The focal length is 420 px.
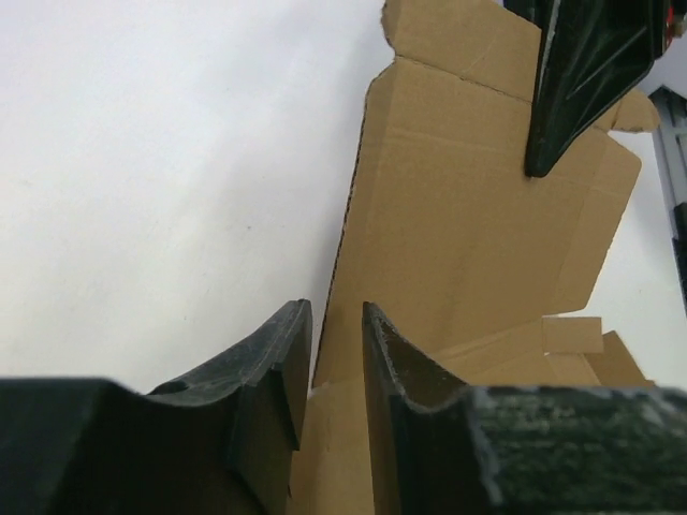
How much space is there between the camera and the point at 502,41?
0.551 ft

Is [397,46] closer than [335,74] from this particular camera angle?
Yes

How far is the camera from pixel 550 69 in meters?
0.189

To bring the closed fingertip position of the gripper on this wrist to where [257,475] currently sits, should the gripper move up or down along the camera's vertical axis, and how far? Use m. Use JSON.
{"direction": "down", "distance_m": 0.022}

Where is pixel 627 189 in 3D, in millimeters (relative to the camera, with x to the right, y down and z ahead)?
(182, -47, 271)

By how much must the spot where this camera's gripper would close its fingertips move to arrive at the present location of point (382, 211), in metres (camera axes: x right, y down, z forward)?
(0.017, -0.035, 0.008)

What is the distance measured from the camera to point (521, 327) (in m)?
0.272

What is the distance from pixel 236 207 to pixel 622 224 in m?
0.368

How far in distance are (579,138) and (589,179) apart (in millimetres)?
34

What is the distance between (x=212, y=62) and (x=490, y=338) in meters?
0.298

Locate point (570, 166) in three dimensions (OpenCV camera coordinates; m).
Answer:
(0.125, -0.053, 0.235)

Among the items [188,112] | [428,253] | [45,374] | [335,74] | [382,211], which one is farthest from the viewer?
[335,74]

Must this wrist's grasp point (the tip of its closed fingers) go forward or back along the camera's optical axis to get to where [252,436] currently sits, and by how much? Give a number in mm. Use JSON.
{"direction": "back", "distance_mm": 79}

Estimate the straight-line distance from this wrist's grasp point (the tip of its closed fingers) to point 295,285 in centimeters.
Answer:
12.5

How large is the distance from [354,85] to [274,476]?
1.170ft

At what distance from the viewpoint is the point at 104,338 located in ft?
0.729

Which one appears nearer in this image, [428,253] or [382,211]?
[382,211]

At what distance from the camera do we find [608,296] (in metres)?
0.356

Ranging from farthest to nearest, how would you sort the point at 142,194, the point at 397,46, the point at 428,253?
the point at 142,194, the point at 428,253, the point at 397,46

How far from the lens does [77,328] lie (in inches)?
8.67

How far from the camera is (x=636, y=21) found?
19.1 cm

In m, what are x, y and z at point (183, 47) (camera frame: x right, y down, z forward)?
(-0.133, -0.173, 0.336)

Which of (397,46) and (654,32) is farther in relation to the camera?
(654,32)

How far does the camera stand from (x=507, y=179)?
20.3 centimetres

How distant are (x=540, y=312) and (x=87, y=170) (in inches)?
12.14

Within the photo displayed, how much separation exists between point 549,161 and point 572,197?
56 millimetres

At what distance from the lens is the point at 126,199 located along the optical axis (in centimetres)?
26.2
